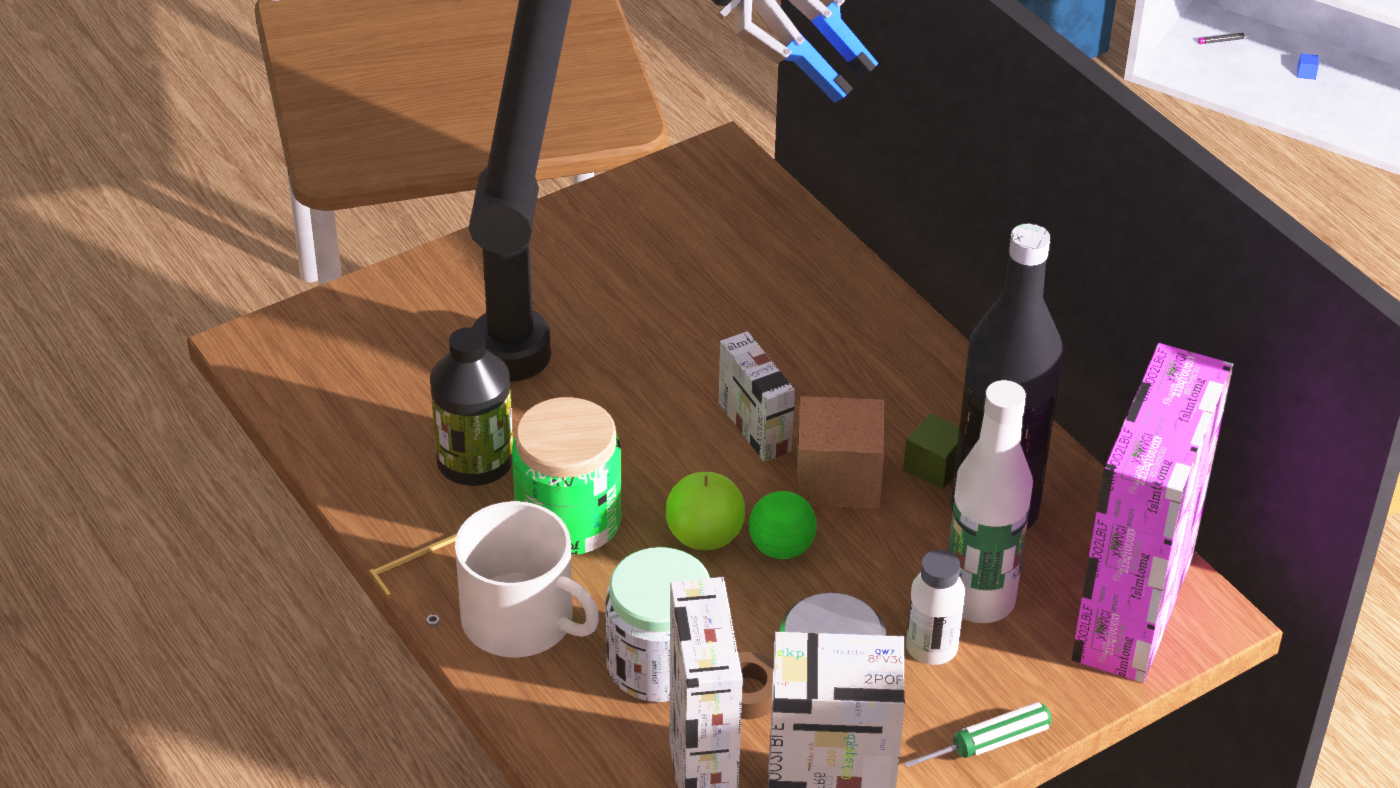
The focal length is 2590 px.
[request] farther from camera: the surface at (142,327) or the mug at (516,557)? Answer in a sentence.
[reply] When the surface at (142,327) and the mug at (516,557) are compared by camera distance, the farther is the surface at (142,327).
[request] distance camera the box at (840,451)
Answer in meters. Answer in a sentence.
[reply] The box at (840,451) lies at roughly 2.2 m from the camera.
[request] How far off is the mug at (516,557) from the hex key at (404,560) (meters)? Answer in a sentence.
[reply] In the real scene, the hex key at (404,560) and the mug at (516,557) are separated by 0.1 m, point to point.
[request] If I drew a straight line from the box at (840,451) to the surface at (634,628), how long would it be (meters)? Answer in a sentence.
[reply] The box at (840,451) and the surface at (634,628) sit about 0.3 m from each other.
[request] please estimate depth for the hex key at (404,560)
Answer in meters. Answer in a sentence.
[reply] The distance from the camera to the hex key at (404,560) comes out to 2.2 m.
